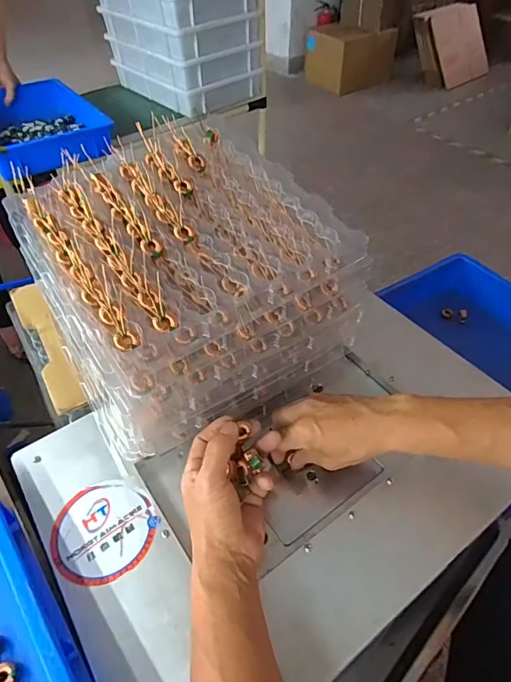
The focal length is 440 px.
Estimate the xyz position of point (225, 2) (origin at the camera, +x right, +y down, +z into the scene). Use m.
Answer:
(-0.075, -0.834, 1.097)

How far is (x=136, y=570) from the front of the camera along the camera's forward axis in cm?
40.1

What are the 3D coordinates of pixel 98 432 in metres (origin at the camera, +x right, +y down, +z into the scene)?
(-0.178, 0.103, 0.500)

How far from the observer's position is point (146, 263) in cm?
42.6

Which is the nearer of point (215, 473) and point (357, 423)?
point (215, 473)

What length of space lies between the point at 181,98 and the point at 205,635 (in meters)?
1.232

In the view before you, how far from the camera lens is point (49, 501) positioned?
442 mm

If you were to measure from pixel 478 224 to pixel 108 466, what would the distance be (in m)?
1.944

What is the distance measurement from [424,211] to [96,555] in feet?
6.963

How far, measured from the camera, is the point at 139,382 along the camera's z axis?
38.9cm

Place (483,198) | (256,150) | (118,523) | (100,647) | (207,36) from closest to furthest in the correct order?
1. (100,647)
2. (118,523)
3. (207,36)
4. (256,150)
5. (483,198)

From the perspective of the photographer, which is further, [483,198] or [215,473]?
[483,198]

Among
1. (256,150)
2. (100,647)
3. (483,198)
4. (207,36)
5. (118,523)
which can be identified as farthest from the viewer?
(483,198)

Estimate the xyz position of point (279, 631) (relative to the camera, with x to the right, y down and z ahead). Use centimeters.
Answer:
(2.0, 24.1, 36.9)

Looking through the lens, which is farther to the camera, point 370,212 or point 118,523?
point 370,212

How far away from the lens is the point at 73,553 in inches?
16.18

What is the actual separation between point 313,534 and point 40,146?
3.216ft

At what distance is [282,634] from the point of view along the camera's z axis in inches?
14.44

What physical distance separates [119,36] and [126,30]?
0.061 meters

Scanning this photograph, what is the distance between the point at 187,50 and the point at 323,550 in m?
1.164

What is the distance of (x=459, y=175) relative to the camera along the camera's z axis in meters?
2.028

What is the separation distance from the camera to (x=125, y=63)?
131.8cm

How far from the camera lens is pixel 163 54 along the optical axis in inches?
45.25
